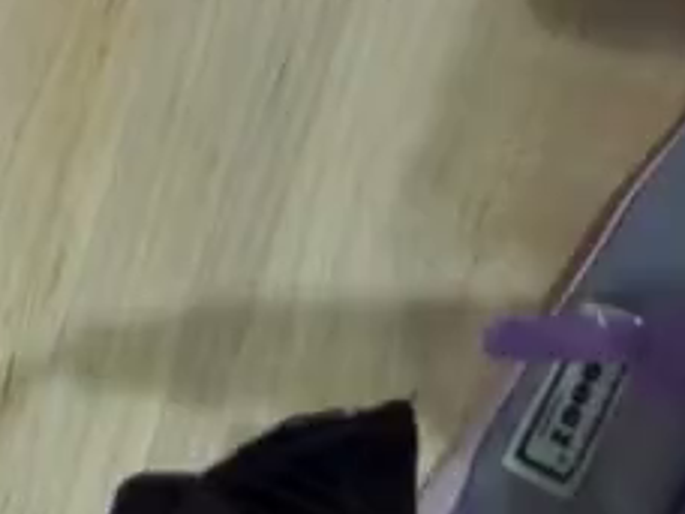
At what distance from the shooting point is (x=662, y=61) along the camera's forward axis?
0.285m

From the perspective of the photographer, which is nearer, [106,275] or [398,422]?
[398,422]

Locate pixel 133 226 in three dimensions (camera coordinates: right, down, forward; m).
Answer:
(-0.053, -0.007, 0.289)

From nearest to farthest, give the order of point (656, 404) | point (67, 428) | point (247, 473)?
1. point (247, 473)
2. point (656, 404)
3. point (67, 428)

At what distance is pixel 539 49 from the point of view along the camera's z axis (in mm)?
288

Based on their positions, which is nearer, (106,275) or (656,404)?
(656,404)

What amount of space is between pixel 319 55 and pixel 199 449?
0.350 feet

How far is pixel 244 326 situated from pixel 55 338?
0.160 feet

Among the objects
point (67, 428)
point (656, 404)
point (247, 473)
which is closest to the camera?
point (247, 473)

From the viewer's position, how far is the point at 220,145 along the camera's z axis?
0.953 ft

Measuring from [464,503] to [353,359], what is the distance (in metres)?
0.058

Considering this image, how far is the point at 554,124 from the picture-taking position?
28.4 centimetres

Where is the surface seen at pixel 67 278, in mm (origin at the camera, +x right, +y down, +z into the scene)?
(-70, 6, 288)

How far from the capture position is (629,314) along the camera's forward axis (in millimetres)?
217

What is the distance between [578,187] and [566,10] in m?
0.047

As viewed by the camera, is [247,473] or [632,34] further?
[632,34]

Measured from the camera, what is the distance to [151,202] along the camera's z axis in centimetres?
28.9

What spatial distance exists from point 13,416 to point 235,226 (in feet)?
0.244

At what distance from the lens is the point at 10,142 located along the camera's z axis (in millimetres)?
295

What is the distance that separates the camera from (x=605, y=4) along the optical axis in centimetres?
28.8

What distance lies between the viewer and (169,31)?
29.7cm

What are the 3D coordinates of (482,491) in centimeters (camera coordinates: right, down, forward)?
(3.0, 5.0, 23.0)

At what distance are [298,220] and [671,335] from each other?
122 mm
